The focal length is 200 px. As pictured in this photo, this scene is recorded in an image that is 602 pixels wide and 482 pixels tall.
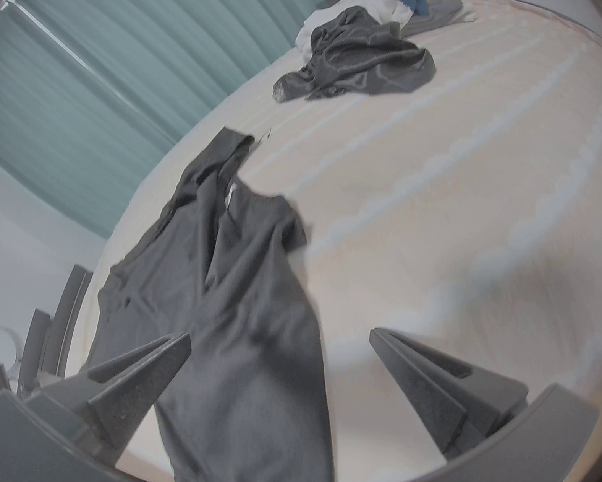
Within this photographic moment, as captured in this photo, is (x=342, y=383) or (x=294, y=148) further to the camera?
(x=294, y=148)

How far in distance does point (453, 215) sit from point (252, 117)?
0.43 metres

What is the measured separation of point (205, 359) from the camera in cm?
12.0

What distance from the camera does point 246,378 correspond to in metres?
0.10

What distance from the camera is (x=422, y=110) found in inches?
6.05

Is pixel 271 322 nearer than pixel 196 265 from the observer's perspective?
Yes

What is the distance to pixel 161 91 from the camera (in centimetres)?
100.0

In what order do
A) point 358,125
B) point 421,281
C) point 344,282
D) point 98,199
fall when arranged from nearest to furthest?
point 421,281, point 344,282, point 358,125, point 98,199

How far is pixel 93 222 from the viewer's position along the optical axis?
1548mm

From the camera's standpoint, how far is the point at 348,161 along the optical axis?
0.17m

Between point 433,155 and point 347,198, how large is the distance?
7.5 centimetres

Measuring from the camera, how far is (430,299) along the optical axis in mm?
91

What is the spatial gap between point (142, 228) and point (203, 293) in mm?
442

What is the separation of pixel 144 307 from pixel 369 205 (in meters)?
0.30

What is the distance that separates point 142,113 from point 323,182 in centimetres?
177.5

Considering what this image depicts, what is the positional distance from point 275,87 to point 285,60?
1.961 ft

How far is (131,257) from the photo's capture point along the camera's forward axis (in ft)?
1.11

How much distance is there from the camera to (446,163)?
0.392ft

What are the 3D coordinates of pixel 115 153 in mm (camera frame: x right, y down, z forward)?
(-1590, -770, 1168)

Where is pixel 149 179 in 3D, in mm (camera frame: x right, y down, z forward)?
(-858, -351, 902)

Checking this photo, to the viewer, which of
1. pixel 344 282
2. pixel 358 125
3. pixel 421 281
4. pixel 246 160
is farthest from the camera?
pixel 246 160

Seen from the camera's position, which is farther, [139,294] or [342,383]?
[139,294]

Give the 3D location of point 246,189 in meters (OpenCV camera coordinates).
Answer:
(-0.065, -0.062, 0.225)
